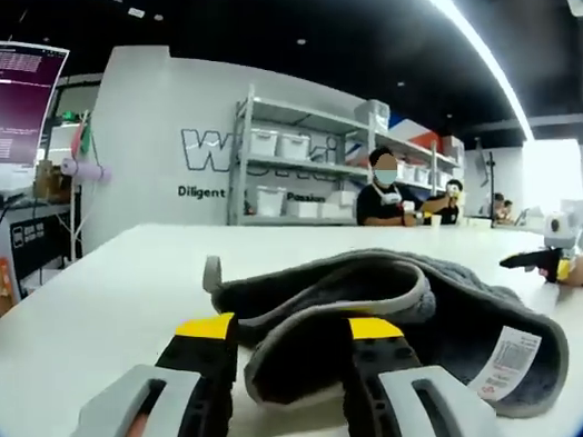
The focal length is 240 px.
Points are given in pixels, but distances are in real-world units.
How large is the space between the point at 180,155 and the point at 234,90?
1.043 m

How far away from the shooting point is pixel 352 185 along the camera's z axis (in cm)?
333.8

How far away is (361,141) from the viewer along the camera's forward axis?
329.0cm

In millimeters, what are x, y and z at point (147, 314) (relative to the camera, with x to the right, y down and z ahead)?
(-144, 97, 192)

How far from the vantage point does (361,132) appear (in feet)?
9.658

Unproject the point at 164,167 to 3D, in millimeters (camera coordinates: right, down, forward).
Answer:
(-1391, -553, 2276)

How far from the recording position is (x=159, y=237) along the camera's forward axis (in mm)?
587

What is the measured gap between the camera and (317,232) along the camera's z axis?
88.8cm

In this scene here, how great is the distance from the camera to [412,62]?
7.733 ft

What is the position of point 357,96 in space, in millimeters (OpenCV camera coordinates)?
(1092, -1990, 3390)

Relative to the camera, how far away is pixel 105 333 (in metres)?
0.138

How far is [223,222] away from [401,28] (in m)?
3.080

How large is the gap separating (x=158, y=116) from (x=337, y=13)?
221.0 cm

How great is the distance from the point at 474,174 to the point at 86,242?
7.222 m

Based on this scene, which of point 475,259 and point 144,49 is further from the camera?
point 144,49

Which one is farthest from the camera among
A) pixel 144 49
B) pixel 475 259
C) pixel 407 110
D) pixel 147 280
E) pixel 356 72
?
pixel 407 110

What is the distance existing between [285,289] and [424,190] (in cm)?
419.0

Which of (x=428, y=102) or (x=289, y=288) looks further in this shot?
(x=428, y=102)

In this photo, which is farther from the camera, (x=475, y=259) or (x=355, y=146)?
(x=355, y=146)

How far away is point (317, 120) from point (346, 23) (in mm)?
1245

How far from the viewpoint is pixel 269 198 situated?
2.365 metres

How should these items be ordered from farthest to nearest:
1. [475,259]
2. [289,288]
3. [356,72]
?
[356,72]
[475,259]
[289,288]

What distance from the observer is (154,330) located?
16.6cm
